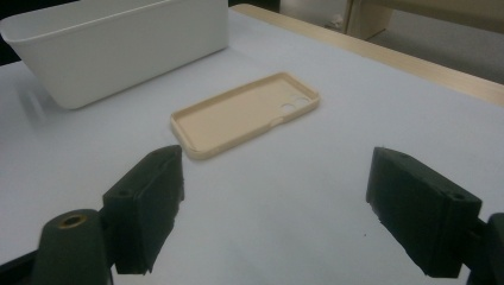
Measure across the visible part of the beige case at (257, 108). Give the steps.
Real span ≈ 17.2 cm
Opposite edges: (179, 140), (310, 87)
Apparent span = sqrt((310 - 179)^2 + (140 - 87)^2) = 141 px
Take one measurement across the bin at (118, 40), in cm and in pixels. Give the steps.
Real span ≈ 25.7 cm
Opposite edges: (28, 65), (227, 20)
Apparent span = sqrt((227 - 28)^2 + (65 - 20)^2) = 204 px
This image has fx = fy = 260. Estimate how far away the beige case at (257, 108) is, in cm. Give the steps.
Distance from the camera = focal length * real span / apparent span = 260 * 17.2 / 141 = 31.7 cm
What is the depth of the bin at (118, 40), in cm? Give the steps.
Distance from the camera = focal length * real span / apparent span = 260 * 25.7 / 204 = 32.8 cm
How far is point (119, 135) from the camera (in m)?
0.290
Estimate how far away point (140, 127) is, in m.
0.300
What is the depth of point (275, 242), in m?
0.196
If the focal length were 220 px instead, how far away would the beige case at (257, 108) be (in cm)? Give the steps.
Distance from the camera = focal length * real span / apparent span = 220 * 17.2 / 141 = 26.8 cm
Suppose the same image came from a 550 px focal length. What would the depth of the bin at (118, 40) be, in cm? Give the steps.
Distance from the camera = focal length * real span / apparent span = 550 * 25.7 / 204 = 69.3 cm
